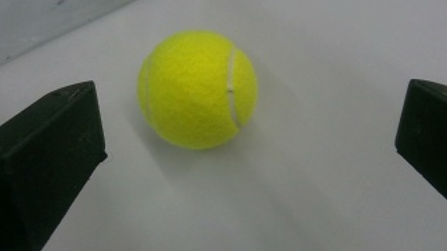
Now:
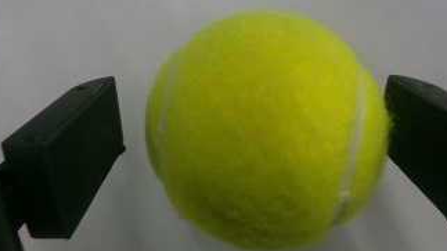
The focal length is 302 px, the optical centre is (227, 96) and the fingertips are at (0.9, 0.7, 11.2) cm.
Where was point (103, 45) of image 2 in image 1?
[103, 80]
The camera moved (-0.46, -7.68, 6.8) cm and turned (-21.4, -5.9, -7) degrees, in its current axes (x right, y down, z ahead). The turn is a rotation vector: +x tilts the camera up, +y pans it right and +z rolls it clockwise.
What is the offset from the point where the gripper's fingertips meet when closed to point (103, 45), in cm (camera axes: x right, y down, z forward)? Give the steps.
Same point in image 1: (103, 80)
Lens distortion: small
Corrected for the turn = (103, 80) rotated by (21.4, 5.9, 7) degrees = (138, -53)
Parallax in y = -53 - 45 = -98 px
Pixels from centre = -53 - 96 = -149 px
Depth = (focal length × move down - pixels from centre × move ahead) / parallax = (302 × (-7.68) - (-149) × 6.8) / (-98) = (-2319.36 - (-1013.2)) / (-98) = -1306.16 / (-98) = 13.3 cm
Right of the camera = (x - centre x) × depth / focal length = (103 - 227) × 13.3 / 302 = -5.5 cm
Down from the camera = (y - centre y) × depth / focal length = (45 - 96) × 13.3 / 302 = -2.2 cm
From the fingertips = (right, down, depth) - fingertips = (-5.5, -2.2, 13.3) - (0.9, 0.7, 11.2) = (-6.4, -2.9, 2.1) cm
Would the fingertips close on that exact spot? no
